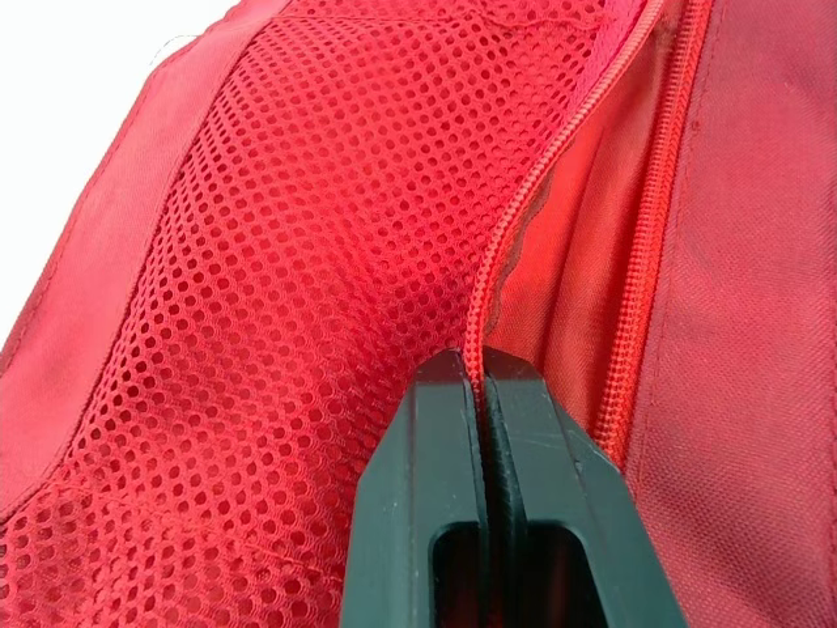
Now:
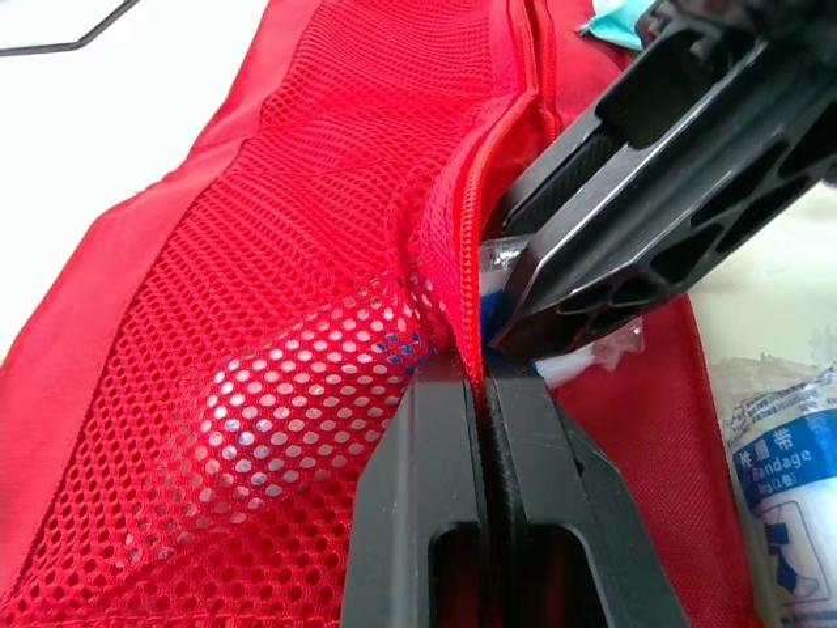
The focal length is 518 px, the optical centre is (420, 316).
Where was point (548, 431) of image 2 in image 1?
on the gripper
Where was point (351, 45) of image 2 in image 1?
out of view
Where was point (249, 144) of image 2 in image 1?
out of view
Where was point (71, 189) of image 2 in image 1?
out of view
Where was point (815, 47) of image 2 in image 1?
out of view
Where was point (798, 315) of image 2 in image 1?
out of view
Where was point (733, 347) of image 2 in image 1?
out of view
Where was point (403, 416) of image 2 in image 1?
on the gripper
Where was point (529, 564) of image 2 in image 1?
on the gripper
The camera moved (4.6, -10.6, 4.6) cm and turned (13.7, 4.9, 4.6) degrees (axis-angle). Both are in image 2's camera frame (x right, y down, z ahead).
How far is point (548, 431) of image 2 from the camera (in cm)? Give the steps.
In image 1: it moves with the camera, so can't triangulate
Depth by eye ≈ 6.7 cm
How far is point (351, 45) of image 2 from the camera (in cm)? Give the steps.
In image 1: out of view, so can't triangulate
Depth by eye ≈ 20.4 cm
